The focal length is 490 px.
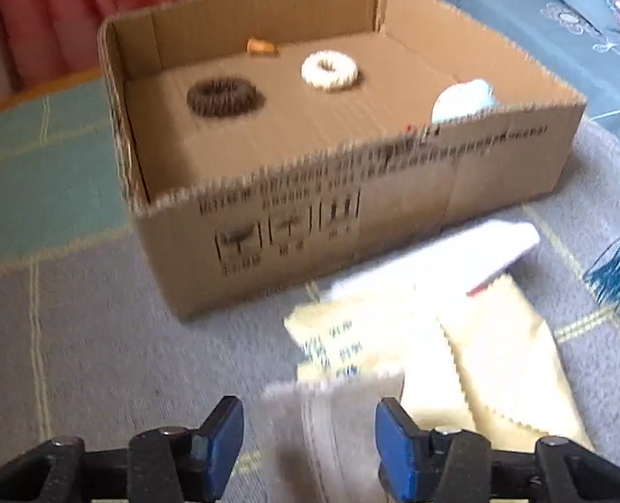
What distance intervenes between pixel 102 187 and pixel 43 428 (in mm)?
164

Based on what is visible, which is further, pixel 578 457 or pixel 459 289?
pixel 459 289

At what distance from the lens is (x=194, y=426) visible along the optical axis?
0.658 feet

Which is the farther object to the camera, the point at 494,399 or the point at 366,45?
the point at 366,45

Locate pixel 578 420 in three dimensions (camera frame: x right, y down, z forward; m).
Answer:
(0.112, 0.068, 0.173)

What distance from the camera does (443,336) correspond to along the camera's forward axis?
184 mm

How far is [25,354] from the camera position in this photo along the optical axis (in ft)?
0.720

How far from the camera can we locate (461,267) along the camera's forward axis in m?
0.214

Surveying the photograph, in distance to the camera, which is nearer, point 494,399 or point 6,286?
point 494,399

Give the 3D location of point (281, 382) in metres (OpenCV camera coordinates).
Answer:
(-0.013, 0.058, 0.215)

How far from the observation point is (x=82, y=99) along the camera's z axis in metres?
0.375

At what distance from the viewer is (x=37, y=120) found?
1.180ft

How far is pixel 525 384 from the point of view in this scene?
0.617ft

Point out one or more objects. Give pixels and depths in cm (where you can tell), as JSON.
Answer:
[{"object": "brown ring", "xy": [224, 97]}, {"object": "pale blue plush", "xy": [465, 99], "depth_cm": 27.3}, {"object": "open cardboard box", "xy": [347, 178], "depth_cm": 21.1}, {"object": "bed", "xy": [544, 21], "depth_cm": 83.7}, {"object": "white ring", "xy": [329, 71]}, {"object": "white folded cloth", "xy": [446, 258], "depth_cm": 22.1}]

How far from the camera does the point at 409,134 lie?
0.208 meters

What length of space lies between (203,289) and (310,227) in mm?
57

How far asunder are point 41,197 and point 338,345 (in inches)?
8.99

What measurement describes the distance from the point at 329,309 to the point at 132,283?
0.109m
